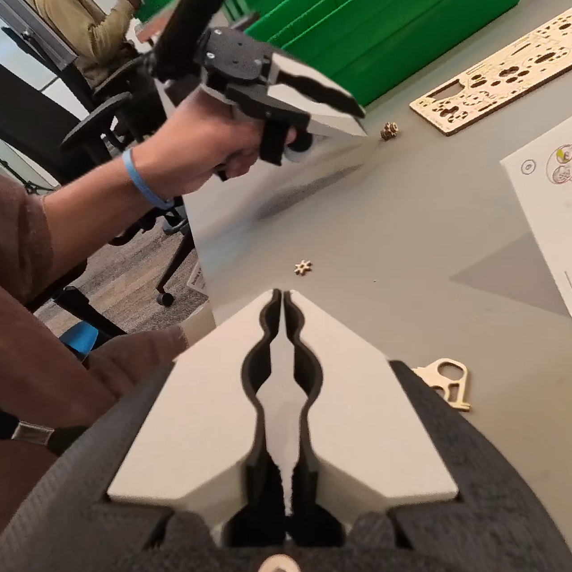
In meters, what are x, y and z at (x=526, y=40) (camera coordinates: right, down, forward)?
(0.234, -0.233, 0.384)

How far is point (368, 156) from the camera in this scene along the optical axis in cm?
38.9

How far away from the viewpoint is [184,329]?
42.1 centimetres

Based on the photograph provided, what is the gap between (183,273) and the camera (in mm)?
1785

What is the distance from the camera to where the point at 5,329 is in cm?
27.3

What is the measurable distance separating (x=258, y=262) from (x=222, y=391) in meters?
0.277

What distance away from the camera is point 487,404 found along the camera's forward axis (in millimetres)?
177

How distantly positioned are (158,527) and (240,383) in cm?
3.6

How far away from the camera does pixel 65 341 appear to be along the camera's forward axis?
5.330ft

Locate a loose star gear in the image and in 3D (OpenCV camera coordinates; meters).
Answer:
[303, 267], at (0.015, -0.012, 0.314)

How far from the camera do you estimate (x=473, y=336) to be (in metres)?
0.206

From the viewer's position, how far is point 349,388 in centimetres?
8.4

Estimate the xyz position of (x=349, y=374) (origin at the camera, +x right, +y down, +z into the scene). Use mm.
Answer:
(16, 23, 88)

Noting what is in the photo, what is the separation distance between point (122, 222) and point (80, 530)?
1.297 ft
